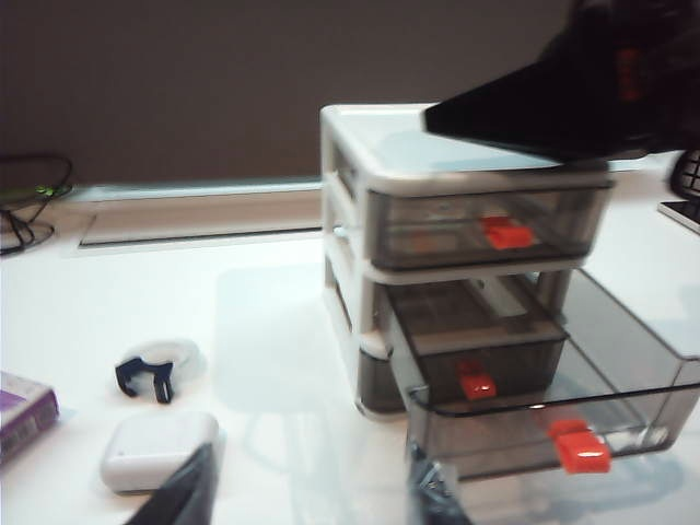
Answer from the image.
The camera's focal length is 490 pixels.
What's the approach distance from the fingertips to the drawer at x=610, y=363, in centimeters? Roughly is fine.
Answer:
Around 15cm.
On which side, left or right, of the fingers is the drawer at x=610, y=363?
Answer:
Right.
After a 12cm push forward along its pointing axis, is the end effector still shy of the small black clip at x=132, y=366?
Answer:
Yes.
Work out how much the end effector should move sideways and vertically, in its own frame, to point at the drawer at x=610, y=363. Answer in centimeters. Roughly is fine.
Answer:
Right: 14cm and down: 10cm.
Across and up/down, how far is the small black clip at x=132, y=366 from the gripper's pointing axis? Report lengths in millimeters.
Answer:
Left: 143mm and down: 141mm.
